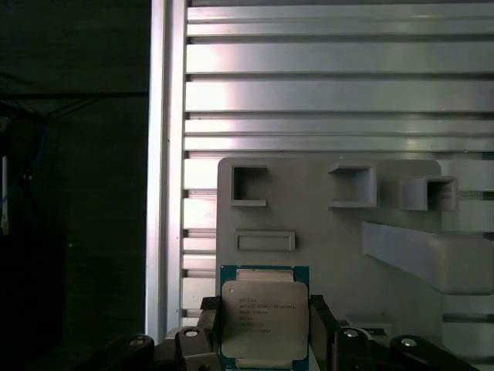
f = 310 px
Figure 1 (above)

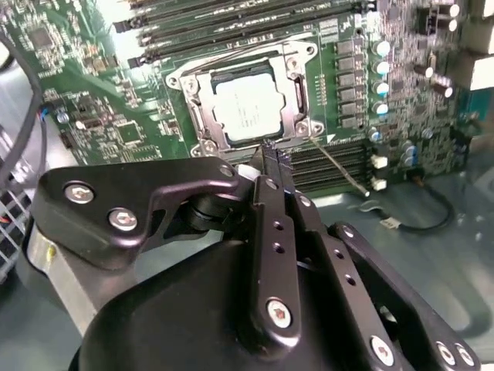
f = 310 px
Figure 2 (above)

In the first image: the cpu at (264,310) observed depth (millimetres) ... 150
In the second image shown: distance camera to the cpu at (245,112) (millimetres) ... 213
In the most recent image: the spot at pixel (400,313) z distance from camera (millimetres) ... 91
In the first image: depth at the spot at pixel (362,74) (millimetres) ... 309
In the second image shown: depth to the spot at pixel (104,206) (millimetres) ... 71
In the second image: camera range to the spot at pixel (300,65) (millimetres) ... 201
